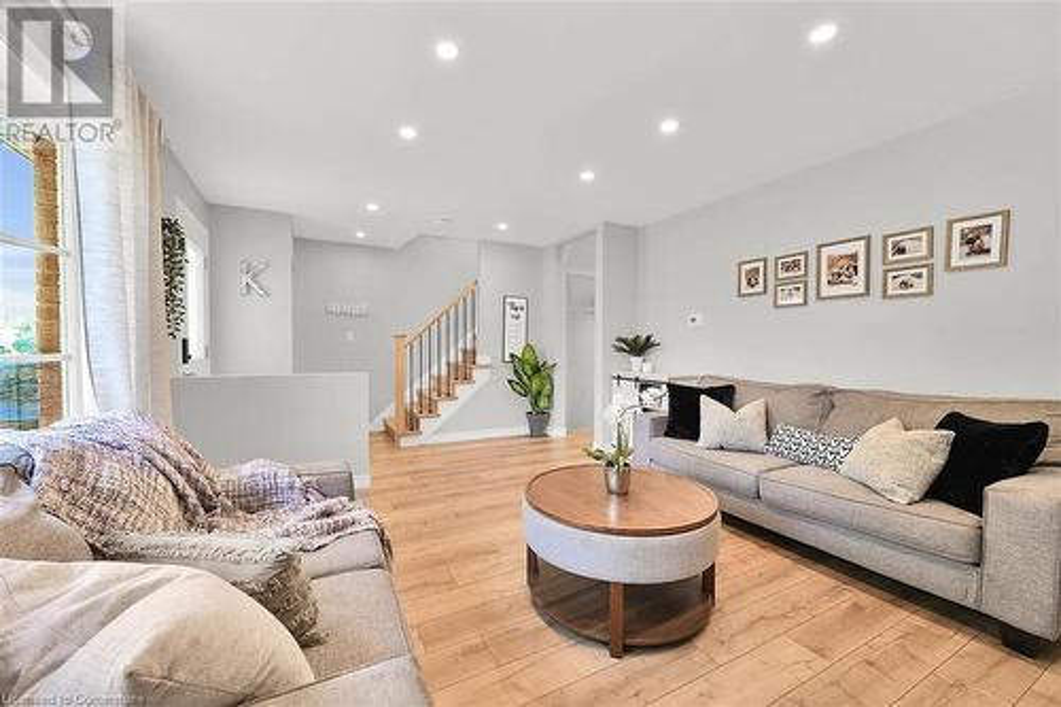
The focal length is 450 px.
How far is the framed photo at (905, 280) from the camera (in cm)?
284.4
